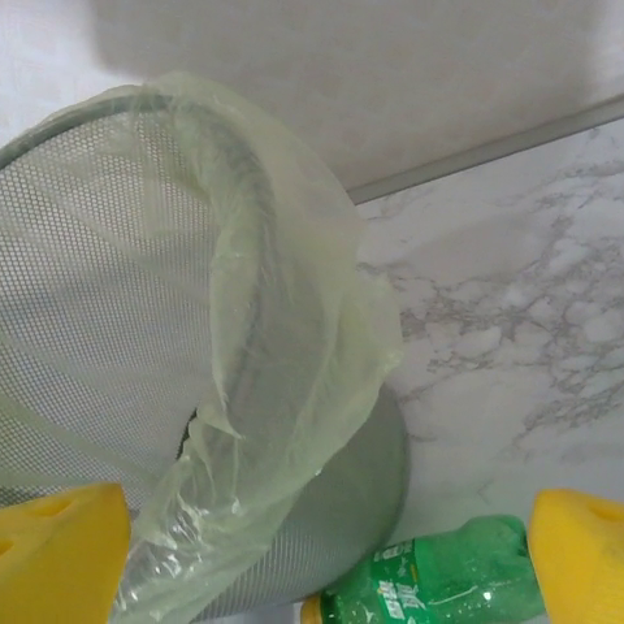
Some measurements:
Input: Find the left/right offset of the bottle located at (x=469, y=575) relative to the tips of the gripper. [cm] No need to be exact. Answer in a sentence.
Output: The TCP must translate sideways to align with the bottle located at (x=469, y=575), by 8 centimeters right.
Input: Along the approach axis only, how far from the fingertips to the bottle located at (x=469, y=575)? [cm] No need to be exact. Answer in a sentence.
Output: The along-axis distance from the fingertips to the bottle located at (x=469, y=575) works out to 14 centimeters.
